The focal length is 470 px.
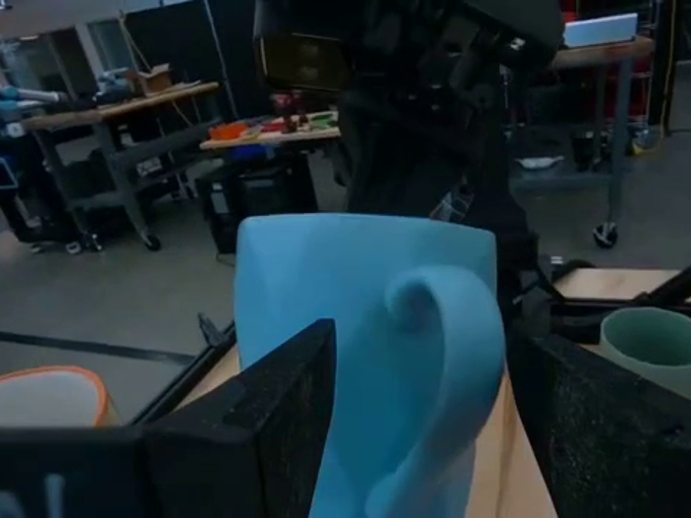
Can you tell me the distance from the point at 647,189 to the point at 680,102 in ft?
7.570

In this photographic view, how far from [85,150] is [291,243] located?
13.436 ft

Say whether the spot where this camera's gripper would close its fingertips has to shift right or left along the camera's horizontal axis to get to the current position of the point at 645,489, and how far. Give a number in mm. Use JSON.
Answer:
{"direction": "right", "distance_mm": 19}

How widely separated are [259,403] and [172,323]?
260.0 cm

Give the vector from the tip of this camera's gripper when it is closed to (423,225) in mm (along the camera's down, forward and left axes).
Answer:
(-29, 9, 0)

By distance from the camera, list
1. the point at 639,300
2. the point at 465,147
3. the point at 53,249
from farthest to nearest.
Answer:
the point at 53,249, the point at 639,300, the point at 465,147

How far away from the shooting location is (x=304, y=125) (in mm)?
2971

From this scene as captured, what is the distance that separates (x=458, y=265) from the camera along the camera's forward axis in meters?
0.118

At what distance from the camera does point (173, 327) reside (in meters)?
2.445

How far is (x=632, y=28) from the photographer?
6.427 feet

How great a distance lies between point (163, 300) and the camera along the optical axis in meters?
2.733

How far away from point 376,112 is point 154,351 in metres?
2.316

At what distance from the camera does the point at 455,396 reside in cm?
9.9

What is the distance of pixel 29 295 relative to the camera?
3142mm

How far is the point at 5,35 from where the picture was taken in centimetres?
483.8

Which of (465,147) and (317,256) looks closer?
(317,256)

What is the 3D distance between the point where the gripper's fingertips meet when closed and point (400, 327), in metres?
0.010

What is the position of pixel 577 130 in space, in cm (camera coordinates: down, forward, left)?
(-88.4, 305.5, -159.2)

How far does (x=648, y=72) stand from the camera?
3.310 m

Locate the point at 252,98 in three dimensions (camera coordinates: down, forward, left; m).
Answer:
(-1.519, 4.510, 0.867)

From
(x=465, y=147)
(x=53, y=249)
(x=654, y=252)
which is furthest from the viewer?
(x=53, y=249)

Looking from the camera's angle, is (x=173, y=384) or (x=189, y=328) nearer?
(x=173, y=384)

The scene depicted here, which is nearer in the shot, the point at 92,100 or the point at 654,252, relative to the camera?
the point at 654,252

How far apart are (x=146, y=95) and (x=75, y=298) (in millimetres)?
1695

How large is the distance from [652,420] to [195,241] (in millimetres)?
3609

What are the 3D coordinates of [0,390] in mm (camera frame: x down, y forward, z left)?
(49, 182, 126)

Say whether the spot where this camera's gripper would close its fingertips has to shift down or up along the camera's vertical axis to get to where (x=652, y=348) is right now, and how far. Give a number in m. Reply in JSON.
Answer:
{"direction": "down", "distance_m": 0.066}
